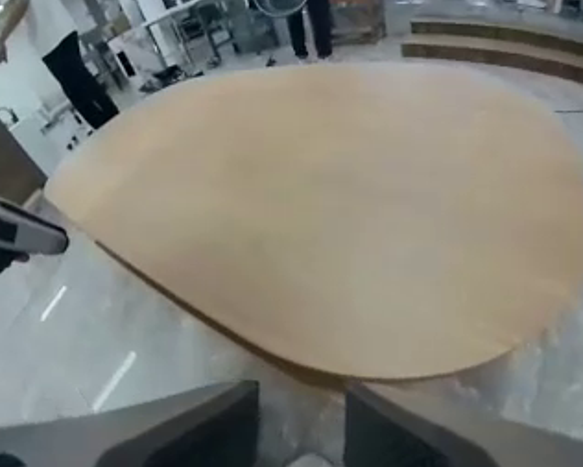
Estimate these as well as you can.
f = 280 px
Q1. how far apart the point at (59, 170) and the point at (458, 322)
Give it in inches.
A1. The real-world distance between the point at (59, 170) and the point at (458, 322) is approximately 31.8 inches.

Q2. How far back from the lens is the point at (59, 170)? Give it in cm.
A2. The range from the camera to the point at (59, 170) is 56.5 centimeters.

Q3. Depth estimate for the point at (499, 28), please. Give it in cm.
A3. The depth of the point at (499, 28) is 142.8 centimeters.

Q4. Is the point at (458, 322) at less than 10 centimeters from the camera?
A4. no

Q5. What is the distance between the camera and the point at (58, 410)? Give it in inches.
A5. The point at (58, 410) is at a depth of 24.2 inches.

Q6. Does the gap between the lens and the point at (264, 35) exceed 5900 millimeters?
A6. no

